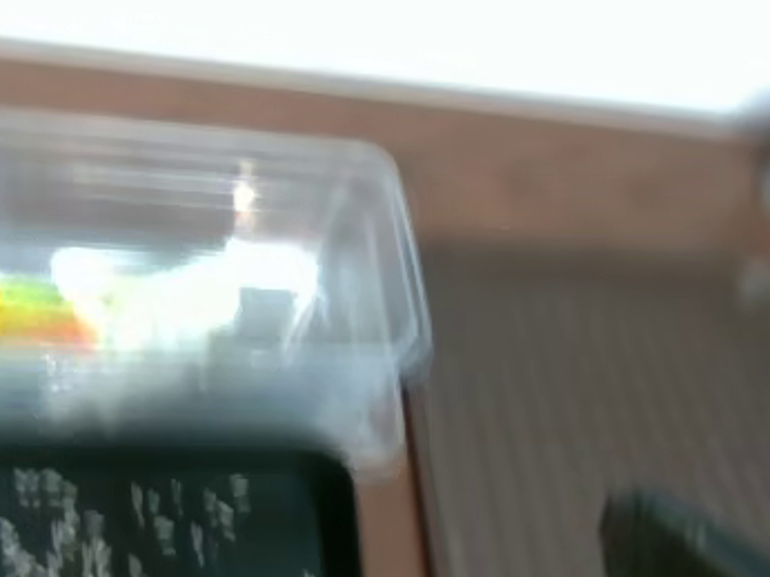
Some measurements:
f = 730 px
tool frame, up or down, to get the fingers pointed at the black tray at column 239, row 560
Down.

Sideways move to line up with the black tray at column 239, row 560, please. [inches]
1.0in to the left.

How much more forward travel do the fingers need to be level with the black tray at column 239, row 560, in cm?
18.0cm.

